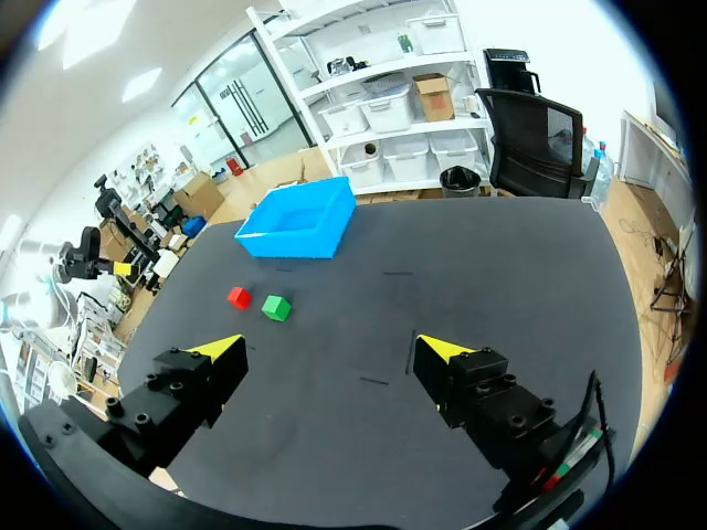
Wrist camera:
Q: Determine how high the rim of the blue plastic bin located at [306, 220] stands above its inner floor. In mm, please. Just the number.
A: 70
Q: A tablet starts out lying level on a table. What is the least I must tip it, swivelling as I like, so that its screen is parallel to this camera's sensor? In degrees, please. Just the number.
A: 45
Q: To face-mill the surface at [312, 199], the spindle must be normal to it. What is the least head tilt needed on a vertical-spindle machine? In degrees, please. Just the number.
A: 86
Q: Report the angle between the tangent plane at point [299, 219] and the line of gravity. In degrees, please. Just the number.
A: 86
